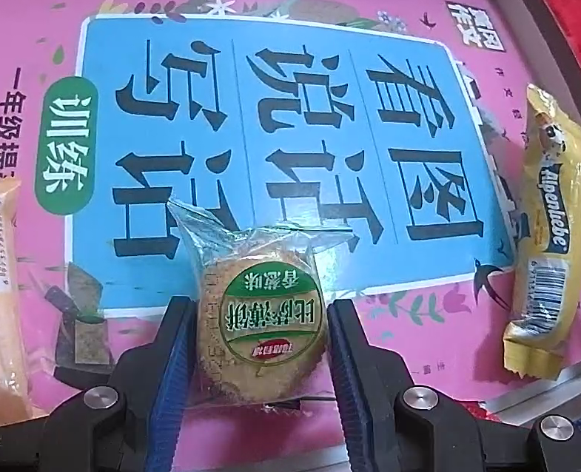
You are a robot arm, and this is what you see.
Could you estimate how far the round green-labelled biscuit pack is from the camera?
~106 mm
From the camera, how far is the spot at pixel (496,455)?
~70 mm
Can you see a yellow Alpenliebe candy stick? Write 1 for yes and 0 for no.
1
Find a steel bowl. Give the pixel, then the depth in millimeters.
I'd need a view that shows the steel bowl, and this one doesn't.
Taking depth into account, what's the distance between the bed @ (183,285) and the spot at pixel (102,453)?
I can't answer that: there isn't a bed in the photo.
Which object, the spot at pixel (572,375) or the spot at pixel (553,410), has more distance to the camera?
the spot at pixel (572,375)
